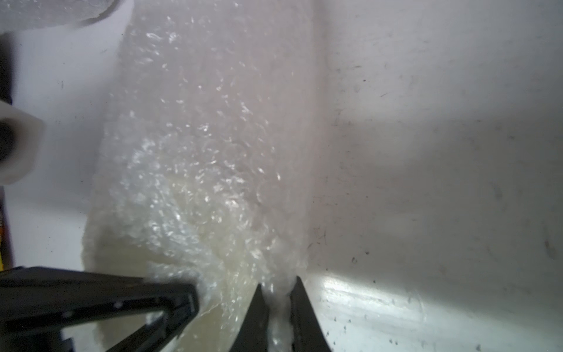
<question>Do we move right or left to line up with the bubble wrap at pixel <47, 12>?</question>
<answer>Left</answer>
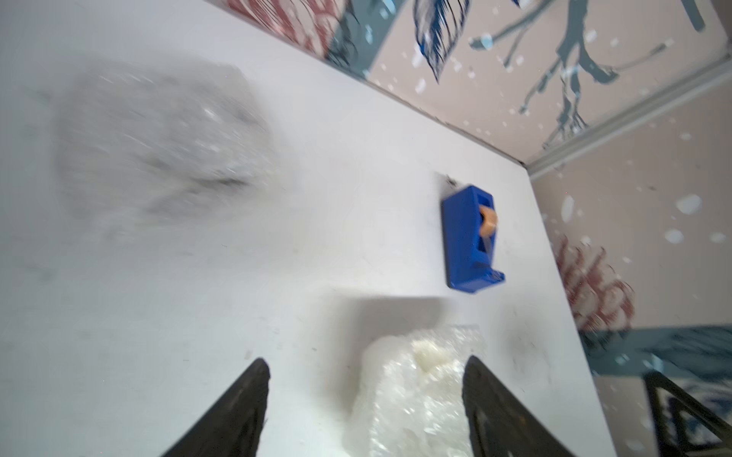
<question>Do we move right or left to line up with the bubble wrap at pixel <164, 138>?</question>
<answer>Left</answer>
